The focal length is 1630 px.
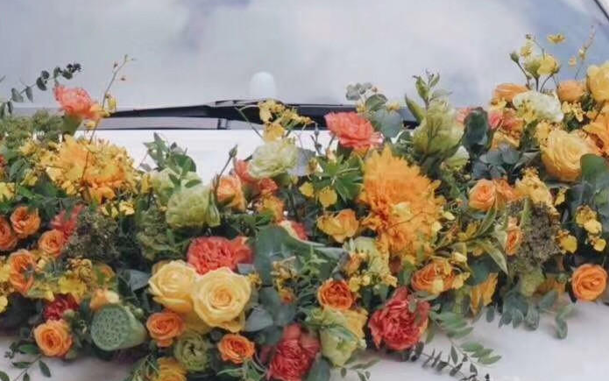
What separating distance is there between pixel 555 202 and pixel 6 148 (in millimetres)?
862

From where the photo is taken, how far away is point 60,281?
231cm

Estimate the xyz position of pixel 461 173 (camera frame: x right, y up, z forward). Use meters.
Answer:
(0.25, 0.03, 2.60)

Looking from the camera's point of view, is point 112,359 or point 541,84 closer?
point 112,359

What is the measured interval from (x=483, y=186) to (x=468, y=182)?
0.28ft

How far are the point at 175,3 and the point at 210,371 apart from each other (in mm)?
1297

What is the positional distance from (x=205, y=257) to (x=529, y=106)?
69 cm

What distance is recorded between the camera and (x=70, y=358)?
2.30m

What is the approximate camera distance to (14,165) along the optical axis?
2.48m

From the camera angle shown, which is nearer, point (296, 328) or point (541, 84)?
point (296, 328)

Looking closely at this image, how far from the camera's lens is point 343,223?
242 centimetres

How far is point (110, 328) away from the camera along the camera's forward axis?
7.33ft

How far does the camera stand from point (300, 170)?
251 centimetres

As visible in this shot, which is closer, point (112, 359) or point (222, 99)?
point (112, 359)

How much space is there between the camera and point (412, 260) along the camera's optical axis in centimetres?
240

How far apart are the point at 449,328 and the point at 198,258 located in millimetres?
378

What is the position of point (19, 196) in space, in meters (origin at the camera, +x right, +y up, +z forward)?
(-0.43, -0.01, 2.43)

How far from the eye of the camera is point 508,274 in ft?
8.11

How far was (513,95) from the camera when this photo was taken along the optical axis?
2.88m

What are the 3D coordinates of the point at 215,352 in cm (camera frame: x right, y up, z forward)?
(-12, -22, 223)

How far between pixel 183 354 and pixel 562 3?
1.67 metres
